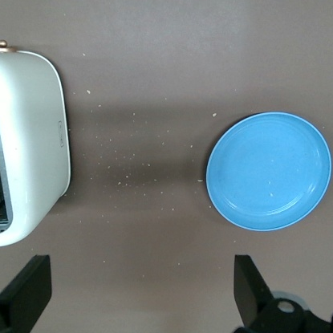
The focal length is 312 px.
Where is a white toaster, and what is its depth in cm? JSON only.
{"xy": [24, 148], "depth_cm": 33.4}
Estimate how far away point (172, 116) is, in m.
0.486
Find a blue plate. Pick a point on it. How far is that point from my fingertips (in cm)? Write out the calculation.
Where the fingertips would meet: pixel (143, 261), depth: about 16.4 cm
Blue plate: pixel (269, 172), depth: about 50.6 cm
Ahead = object depth - fingertip depth = 50.6 - 16.4 = 34.2 cm
Right of the fingertips: about 18.4 cm
Down from the fingertips: about -1.6 cm
Total distance = sqrt(ahead^2 + right^2 + down^2) = sqrt(34.2^2 + 18.4^2 + (-1.6)^2) = 38.9 cm
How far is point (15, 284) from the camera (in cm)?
12.1
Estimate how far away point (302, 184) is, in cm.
51.0
